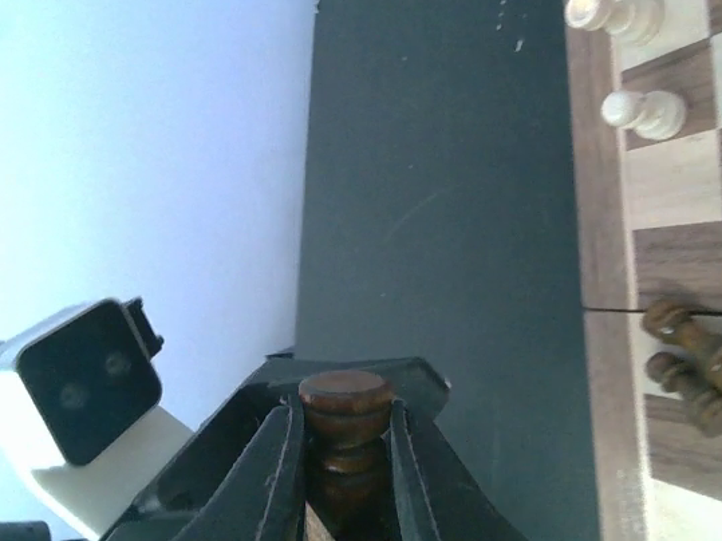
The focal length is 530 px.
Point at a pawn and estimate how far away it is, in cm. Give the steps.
Position in the image: (654, 114)
Opposite edges: (601, 114), (684, 116)
Size in the image = √((684 − 601)² + (116 − 114)²) = 83 px
Real size ≈ 2.8 cm
Distance from the camera = focal length × real size ÷ size in the image = 530 × 2.8 ÷ 83 = 17.9 cm
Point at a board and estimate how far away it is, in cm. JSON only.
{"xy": [673, 209], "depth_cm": 17.6}
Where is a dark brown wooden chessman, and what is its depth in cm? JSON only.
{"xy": [714, 410], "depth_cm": 15.4}
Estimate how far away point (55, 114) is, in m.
0.492
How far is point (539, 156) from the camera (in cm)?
25.9
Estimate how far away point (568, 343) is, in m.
0.245
